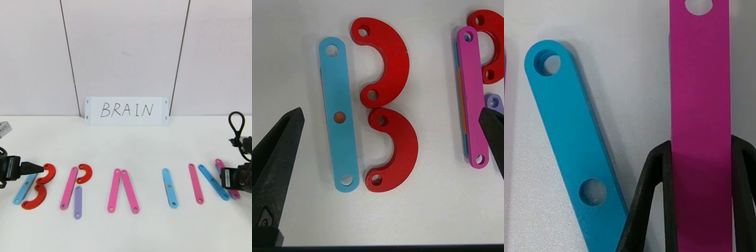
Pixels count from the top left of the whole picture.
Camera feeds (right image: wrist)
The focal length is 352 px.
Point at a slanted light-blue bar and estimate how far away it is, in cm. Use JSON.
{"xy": [573, 152], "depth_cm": 12.9}
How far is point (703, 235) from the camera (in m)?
0.12
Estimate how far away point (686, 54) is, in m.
0.11
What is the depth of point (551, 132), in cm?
13.0
